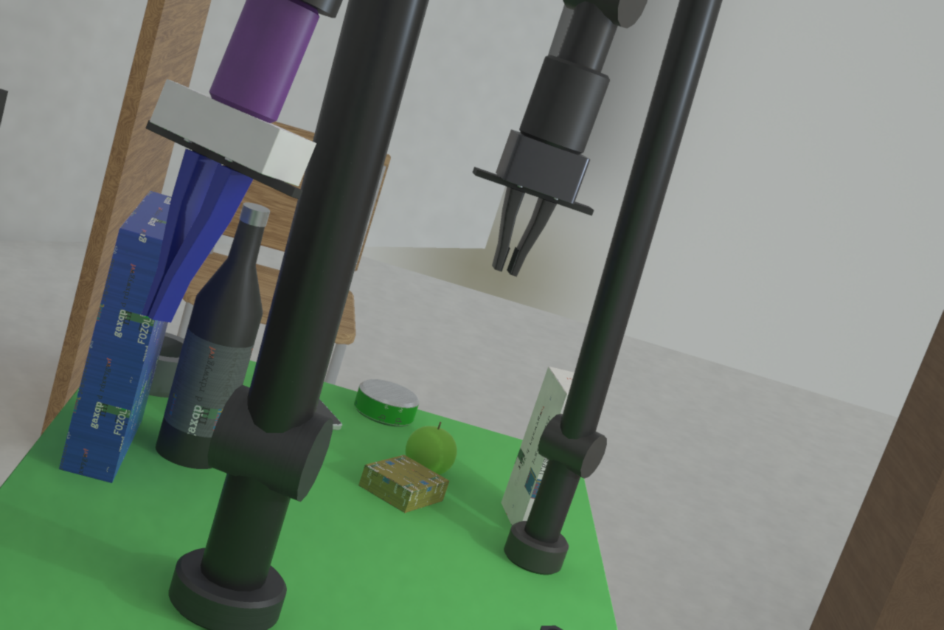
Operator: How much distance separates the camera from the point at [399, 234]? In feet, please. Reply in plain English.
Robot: The distance from the camera to the point at [399, 234] is 21.3 ft.
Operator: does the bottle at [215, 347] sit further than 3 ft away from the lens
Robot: yes
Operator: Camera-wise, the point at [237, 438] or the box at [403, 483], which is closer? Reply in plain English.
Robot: Between the point at [237, 438] and the box at [403, 483], the one that comes first in depth is the point at [237, 438].
